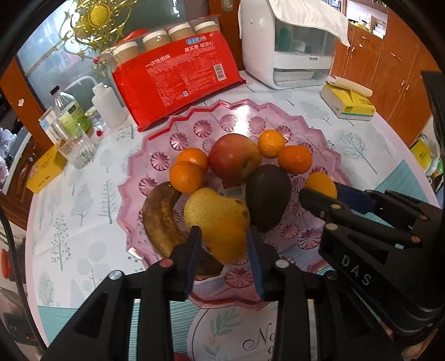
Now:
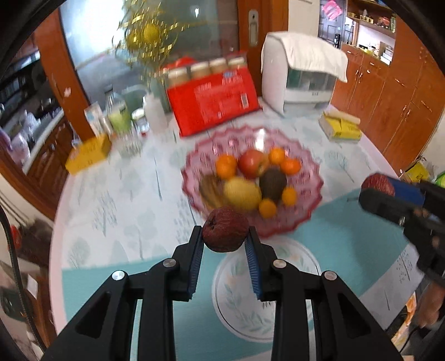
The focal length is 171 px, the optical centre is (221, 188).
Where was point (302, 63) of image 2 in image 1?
[294, 17]
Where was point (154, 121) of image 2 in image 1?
[106, 115]
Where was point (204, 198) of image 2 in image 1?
[147, 236]
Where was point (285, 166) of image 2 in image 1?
[286, 157]
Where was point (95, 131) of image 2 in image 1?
[53, 139]
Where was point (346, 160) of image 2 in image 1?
[363, 144]
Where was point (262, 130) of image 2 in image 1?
[245, 107]
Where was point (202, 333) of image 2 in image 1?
out of view
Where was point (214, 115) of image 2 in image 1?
[178, 95]
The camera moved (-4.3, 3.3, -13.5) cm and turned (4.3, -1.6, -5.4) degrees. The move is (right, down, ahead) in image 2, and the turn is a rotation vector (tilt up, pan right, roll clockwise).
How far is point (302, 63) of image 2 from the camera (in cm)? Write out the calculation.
Same point in image 1: (294, 17)
Lens distortion: too large to triangulate
Estimated depth ≈ 33.8 cm
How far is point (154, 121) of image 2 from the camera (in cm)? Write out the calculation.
Same point in image 1: (106, 115)
Lens distortion: too large to triangulate
Estimated depth ≈ 49.2 cm
